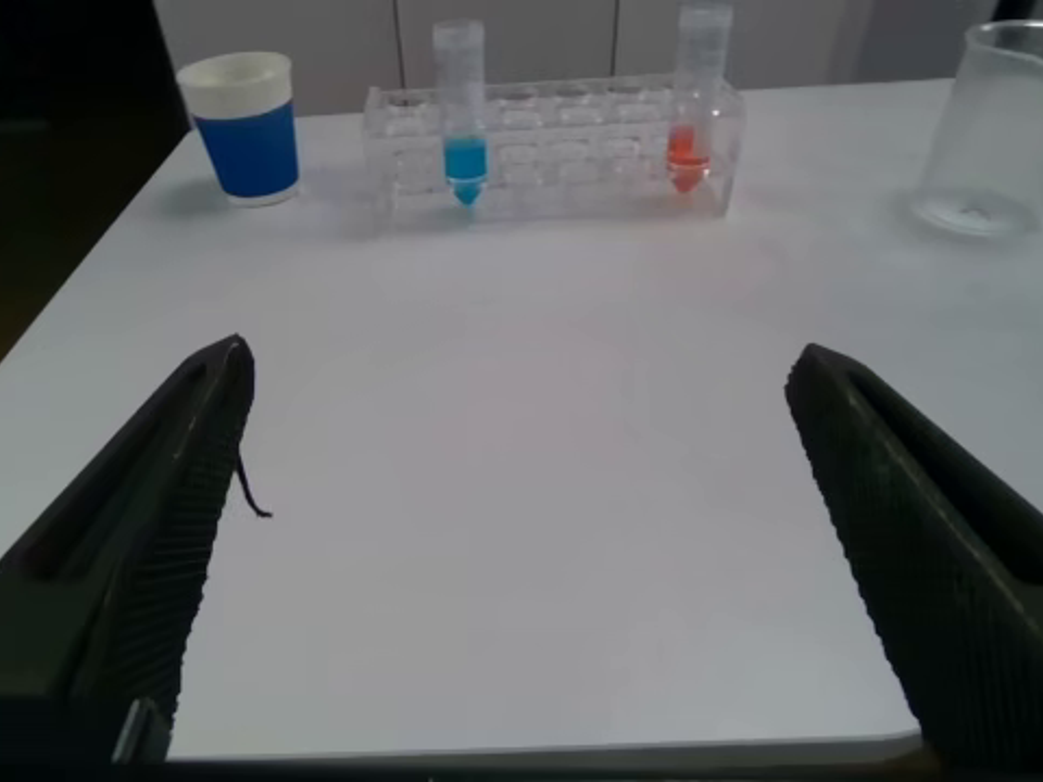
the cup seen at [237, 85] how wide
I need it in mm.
62 millimeters or so.
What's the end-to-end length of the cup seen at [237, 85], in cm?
I make the cup seen at [237, 85] about 10.5 centimeters.
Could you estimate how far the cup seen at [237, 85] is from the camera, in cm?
45.5 centimeters or so.
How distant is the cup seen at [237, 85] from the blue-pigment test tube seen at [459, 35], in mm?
I get 150 millimeters.
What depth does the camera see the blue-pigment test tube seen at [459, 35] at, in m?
The camera is 0.414 meters from the blue-pigment test tube seen at [459, 35].
